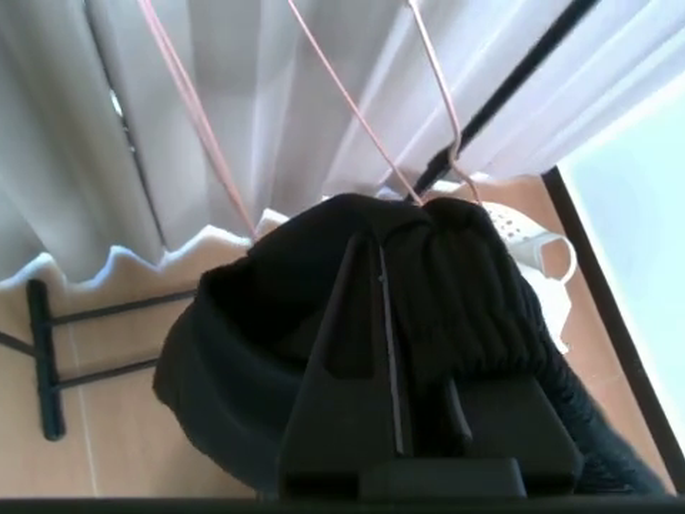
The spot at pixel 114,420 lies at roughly 3.9 feet from the camera.
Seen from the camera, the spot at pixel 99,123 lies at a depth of 2.6 feet.
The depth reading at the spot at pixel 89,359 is 4.1 feet.
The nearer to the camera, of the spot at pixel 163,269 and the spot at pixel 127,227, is the spot at pixel 127,227.
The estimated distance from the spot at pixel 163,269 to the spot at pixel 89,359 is 1.0 feet.
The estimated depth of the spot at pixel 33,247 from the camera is 3.9 feet.
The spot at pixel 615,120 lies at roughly 4.8 feet from the camera.
